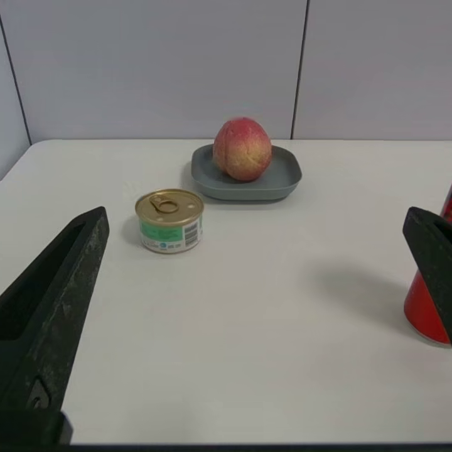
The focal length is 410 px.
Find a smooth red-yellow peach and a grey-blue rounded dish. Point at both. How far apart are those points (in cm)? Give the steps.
Smooth red-yellow peach: pixel (242, 149), depth ≈ 47.0 cm
Grey-blue rounded dish: pixel (282, 182), depth ≈ 49.8 cm
Difference across the image ≈ 6.1 cm
Depth difference = 49.8 − 47.0 = 2.8 cm
Straight-line distance = √(difference across the image² + depth difference²) = √(6.1² + 2.8²) = 6.7 cm
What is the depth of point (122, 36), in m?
0.538
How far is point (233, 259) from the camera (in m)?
0.381
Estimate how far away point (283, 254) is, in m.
0.389
